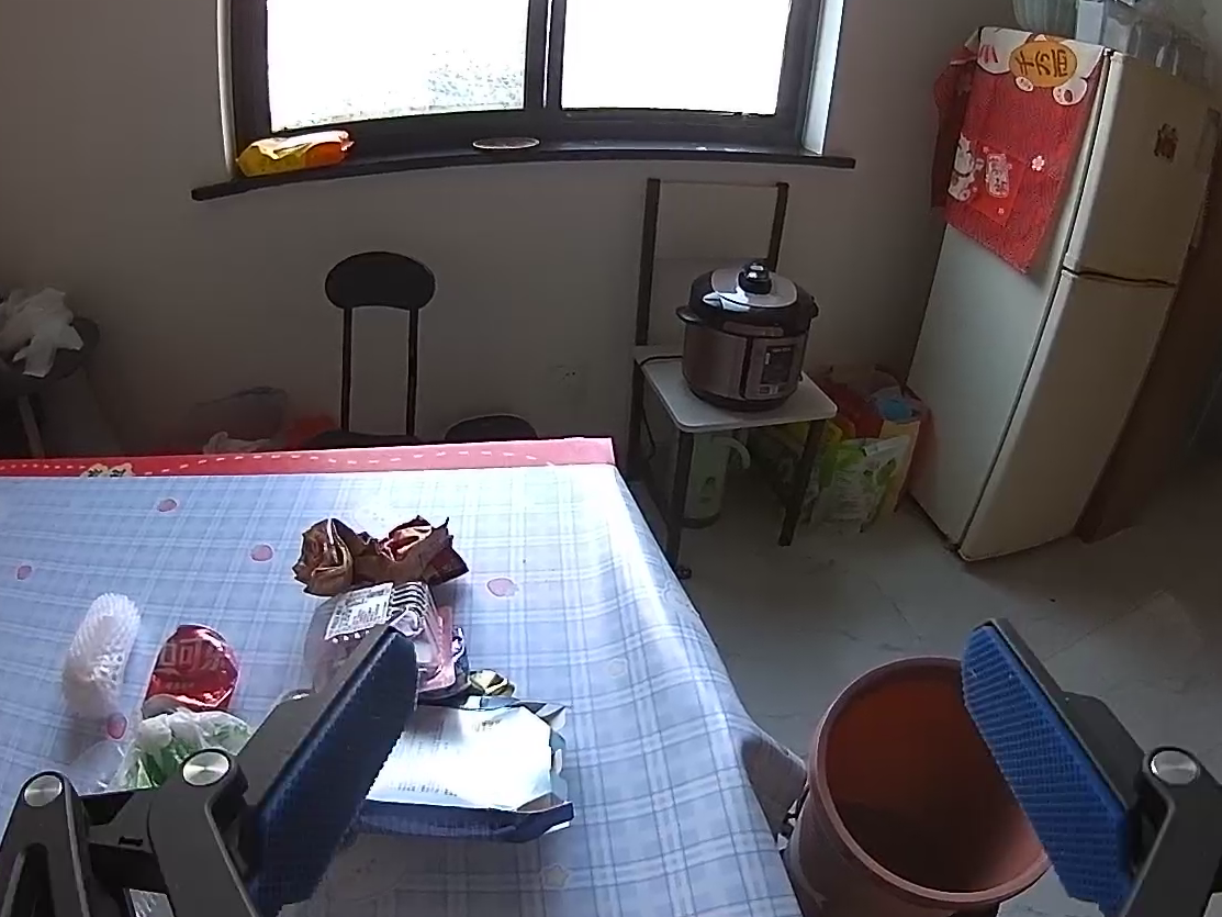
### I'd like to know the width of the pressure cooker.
27.3 cm

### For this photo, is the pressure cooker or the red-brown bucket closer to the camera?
the red-brown bucket

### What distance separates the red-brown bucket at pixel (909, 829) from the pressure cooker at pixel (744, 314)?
101.3 cm

